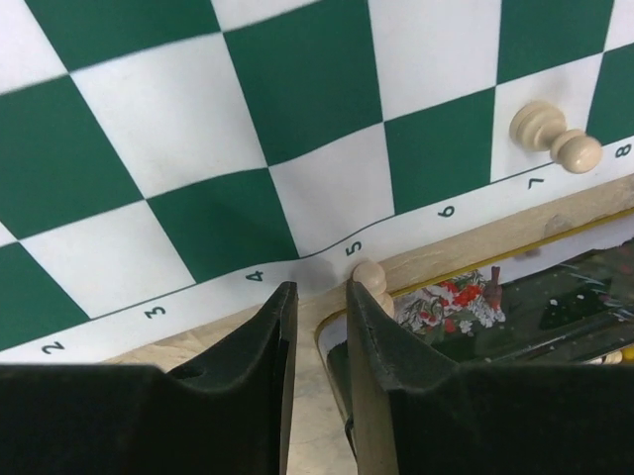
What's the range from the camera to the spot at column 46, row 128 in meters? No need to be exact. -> 0.11
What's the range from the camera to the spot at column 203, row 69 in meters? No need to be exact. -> 0.11
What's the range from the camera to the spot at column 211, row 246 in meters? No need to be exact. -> 0.14
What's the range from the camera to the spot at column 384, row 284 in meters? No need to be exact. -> 0.16
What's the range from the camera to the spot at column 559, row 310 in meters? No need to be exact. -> 0.16
